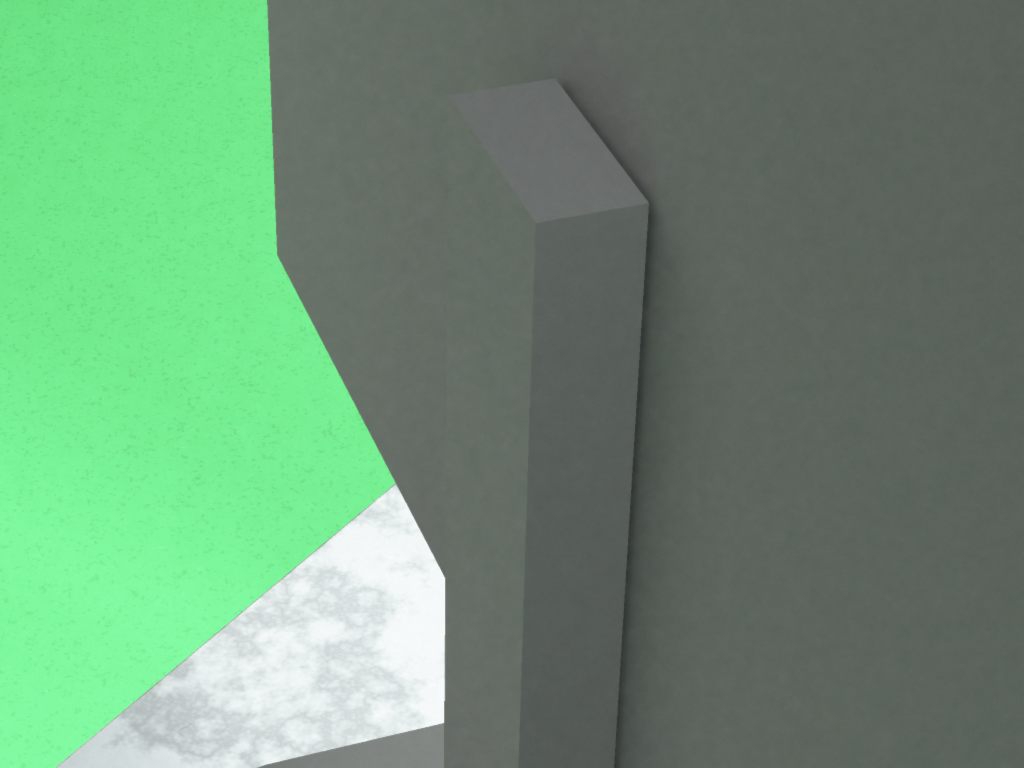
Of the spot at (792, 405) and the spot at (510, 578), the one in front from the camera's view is the spot at (792, 405).
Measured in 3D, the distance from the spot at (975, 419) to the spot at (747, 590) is 11.9 cm.
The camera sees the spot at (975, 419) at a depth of 41.1 cm.
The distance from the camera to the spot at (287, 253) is 87.3 cm.
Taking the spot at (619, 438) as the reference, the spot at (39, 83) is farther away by 185.0 cm.
